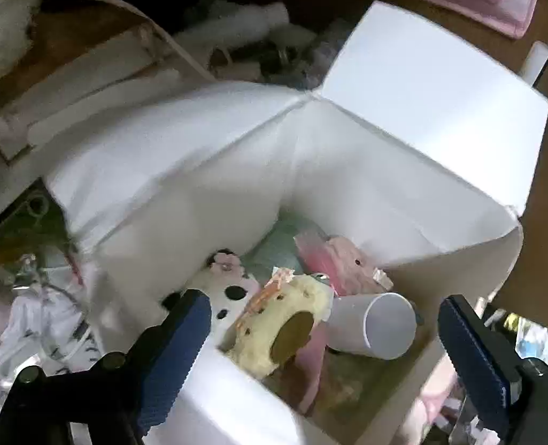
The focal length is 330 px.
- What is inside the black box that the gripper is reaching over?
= The box is white, not black, and it holds several soft toys and a white cylindrical object.
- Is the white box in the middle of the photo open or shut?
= Open
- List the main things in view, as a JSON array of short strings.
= ["white box", "panda-like plush", "yellow and brown plush", "pink plush", "white cylindrical object", "dark gripper fingers"]
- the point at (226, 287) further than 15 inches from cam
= No.
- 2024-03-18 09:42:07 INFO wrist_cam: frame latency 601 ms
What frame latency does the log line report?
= 601 ms
